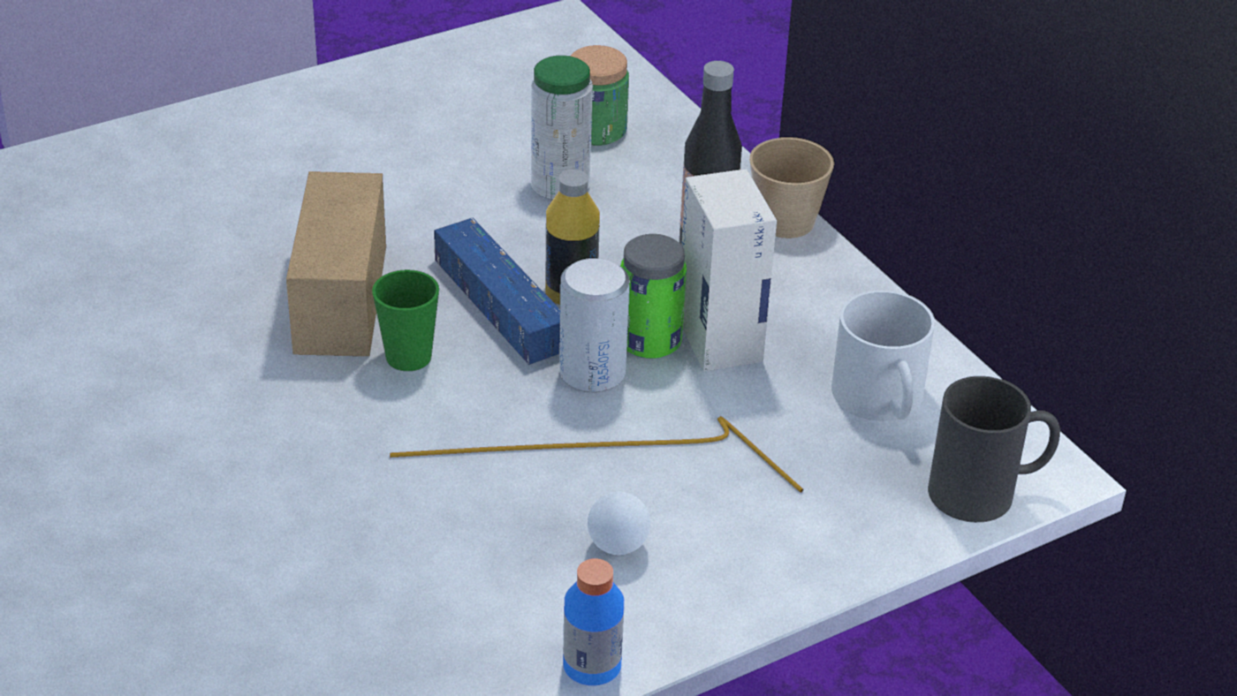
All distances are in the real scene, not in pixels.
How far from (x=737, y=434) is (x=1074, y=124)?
0.685m

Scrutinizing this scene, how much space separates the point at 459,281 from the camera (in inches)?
85.67

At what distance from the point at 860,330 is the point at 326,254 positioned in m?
0.536

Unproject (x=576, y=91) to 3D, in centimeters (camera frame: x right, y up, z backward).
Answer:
(-4.5, 27.4, -222.4)

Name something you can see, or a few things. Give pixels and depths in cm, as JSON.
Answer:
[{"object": "mug", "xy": [879, 368], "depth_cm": 199.7}, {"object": "jar", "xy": [559, 121], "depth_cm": 224.0}]

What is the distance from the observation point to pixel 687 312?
211.1 cm

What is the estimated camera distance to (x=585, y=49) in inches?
93.61

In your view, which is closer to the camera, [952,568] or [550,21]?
[952,568]

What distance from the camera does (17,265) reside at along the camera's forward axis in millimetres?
2192

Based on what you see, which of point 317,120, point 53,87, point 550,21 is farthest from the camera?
point 53,87

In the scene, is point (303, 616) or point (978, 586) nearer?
point (303, 616)

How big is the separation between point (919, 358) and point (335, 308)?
0.573m

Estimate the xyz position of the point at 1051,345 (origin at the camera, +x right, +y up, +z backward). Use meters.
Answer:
(0.541, 0.003, -2.602)

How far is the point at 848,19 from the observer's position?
277.5 centimetres

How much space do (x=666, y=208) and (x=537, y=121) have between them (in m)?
0.176

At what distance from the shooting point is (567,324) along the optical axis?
6.611 feet

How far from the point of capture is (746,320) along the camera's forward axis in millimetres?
2061

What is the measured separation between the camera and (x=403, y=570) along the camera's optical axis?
1.860 metres
